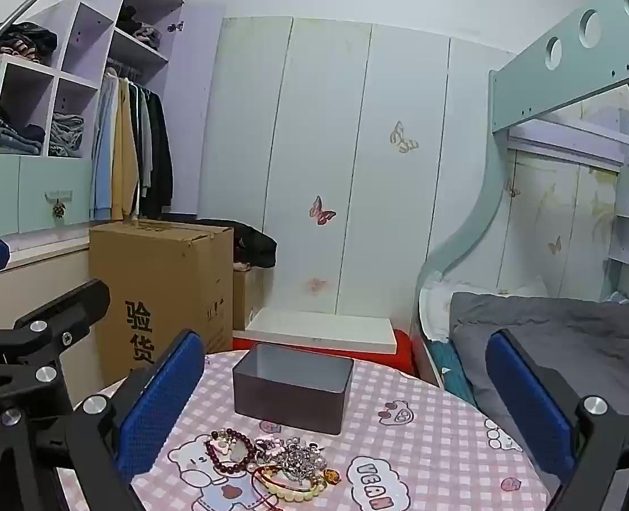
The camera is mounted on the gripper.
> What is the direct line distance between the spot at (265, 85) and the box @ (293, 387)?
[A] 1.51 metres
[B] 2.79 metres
[A]
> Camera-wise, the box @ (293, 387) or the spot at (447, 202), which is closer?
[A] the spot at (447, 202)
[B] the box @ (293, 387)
[B]
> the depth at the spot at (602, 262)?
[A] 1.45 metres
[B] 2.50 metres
[A]
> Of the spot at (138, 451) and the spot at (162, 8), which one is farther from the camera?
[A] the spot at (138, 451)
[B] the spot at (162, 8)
[B]
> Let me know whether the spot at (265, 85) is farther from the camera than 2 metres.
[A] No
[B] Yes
[A]
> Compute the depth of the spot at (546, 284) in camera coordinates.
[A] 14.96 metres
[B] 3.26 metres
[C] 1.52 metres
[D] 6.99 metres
[C]
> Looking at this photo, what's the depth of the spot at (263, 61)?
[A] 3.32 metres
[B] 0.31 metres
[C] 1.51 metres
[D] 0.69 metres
[C]
